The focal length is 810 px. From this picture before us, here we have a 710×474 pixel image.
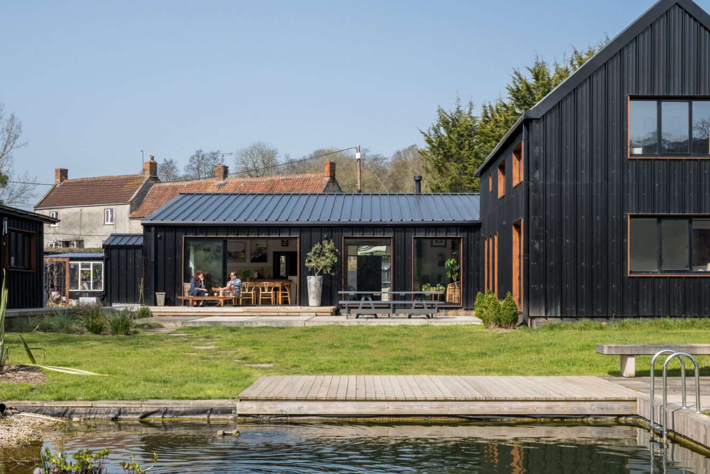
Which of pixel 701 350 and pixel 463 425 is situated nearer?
pixel 463 425

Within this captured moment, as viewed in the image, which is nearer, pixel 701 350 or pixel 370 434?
pixel 370 434

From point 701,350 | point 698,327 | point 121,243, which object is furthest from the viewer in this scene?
point 121,243

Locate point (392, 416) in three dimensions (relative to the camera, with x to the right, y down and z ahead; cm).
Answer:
(37, 181, 816)

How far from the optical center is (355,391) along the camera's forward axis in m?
8.69

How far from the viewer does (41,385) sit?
9.56m

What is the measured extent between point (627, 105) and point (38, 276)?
16382 mm

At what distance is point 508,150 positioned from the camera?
67.0ft

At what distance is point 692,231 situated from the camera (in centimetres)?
1801

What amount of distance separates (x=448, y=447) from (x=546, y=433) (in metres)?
1.15

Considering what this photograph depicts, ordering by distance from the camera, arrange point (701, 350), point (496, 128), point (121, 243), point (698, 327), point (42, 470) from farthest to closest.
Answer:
point (496, 128), point (121, 243), point (698, 327), point (701, 350), point (42, 470)

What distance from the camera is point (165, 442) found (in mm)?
7338

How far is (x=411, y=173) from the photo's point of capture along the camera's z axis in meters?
58.8

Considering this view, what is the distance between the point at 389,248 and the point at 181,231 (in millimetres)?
6395

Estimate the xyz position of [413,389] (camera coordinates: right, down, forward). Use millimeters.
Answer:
(648, 1686, 8993)

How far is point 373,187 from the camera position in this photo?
189ft

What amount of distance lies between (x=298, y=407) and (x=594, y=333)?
9.36m

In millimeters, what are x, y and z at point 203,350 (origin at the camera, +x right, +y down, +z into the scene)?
(-2579, 1938, 13892)

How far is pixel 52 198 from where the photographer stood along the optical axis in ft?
181

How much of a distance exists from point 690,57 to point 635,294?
542cm

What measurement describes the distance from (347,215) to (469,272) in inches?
166

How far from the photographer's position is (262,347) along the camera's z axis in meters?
14.3

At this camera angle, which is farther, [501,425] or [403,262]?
[403,262]
